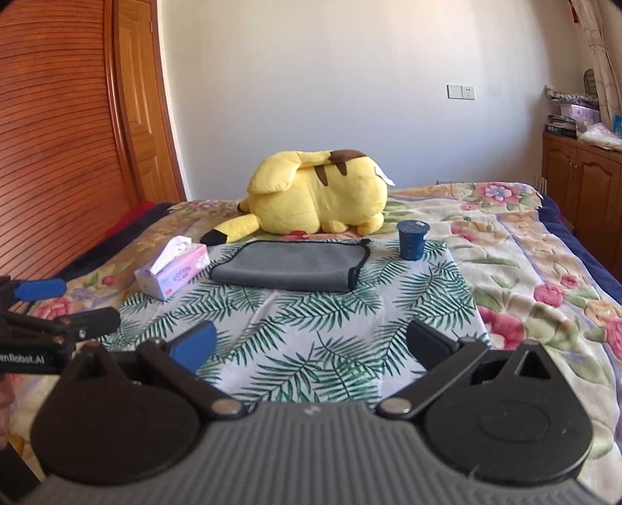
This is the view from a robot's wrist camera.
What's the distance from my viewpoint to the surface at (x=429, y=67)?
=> About 51.7 inches
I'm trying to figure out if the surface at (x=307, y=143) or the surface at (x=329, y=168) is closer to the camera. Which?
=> The surface at (x=329, y=168)
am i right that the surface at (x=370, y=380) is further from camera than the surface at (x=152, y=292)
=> No
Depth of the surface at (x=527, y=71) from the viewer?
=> About 44.1 inches
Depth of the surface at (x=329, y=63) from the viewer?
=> About 56.5 inches
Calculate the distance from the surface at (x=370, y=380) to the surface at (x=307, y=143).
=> About 64.4 inches
